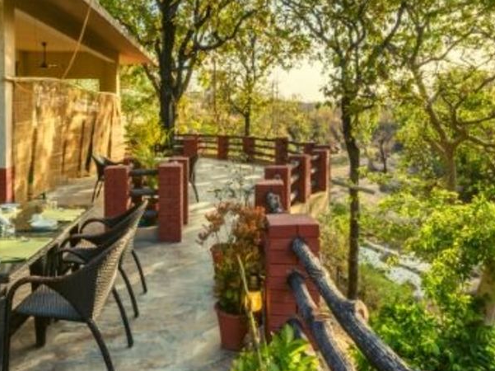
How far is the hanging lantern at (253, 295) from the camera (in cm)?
366.8
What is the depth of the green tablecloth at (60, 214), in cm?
435.2
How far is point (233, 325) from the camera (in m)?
3.439
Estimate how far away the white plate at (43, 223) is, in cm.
392.8
